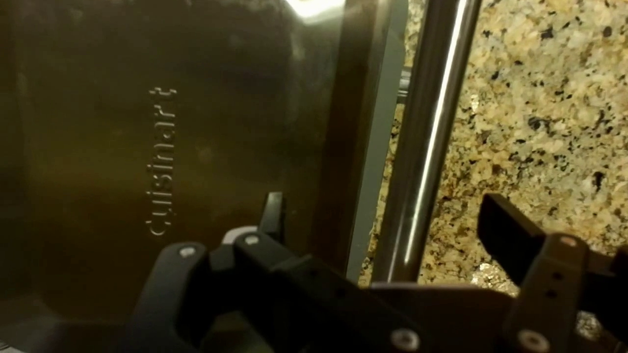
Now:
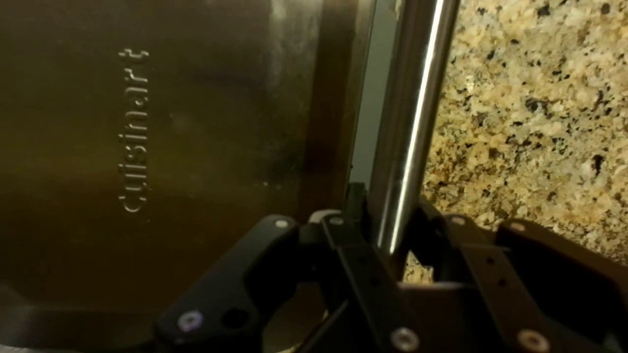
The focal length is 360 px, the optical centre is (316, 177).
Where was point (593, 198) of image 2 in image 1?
[594, 213]
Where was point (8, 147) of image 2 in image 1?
[45, 176]
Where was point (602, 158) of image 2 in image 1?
[603, 174]
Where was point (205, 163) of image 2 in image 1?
[226, 191]
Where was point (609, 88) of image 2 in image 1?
[610, 108]
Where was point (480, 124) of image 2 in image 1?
[483, 142]
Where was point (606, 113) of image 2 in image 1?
[607, 132]
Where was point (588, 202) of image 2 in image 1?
[589, 217]
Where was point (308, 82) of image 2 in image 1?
[323, 116]
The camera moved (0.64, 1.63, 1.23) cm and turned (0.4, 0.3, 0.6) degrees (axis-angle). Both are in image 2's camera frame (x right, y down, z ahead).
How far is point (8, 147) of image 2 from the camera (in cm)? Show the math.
Match in image 1: (45, 176)
Lens distortion: small
Corrected for the turn = (45, 176) rotated by (-0.4, -0.3, -0.6) degrees = (42, 181)
Parallax in x = 42 − 8 = 34 px
Pixels from centre = 42 − 316 = -274 px
Depth = (focal length × move right − pixels from centre × move ahead) / parallax = (360 × 0.64 − (-274) × 1.23) / 34 = (230.4 − (-337.02)) / 34 = 567.42 / 34 = 16.7 cm
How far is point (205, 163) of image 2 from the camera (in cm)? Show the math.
Match in image 1: (226, 191)
Lens distortion: small
Corrected for the turn = (226, 191) rotated by (-0.4, -0.3, -0.6) degrees = (224, 194)
Parallax in y = 194 − 163 = 31 px
Pixels from centre = 194 − 177 = 17 px
Depth = (focal length × move down − pixels from centre × move ahead) / parallax = (360 × 1.63 − 17 × 1.23) / 31 = (586.8 − 20.91) / 31 = 565.89 / 31 = 18.3 cm
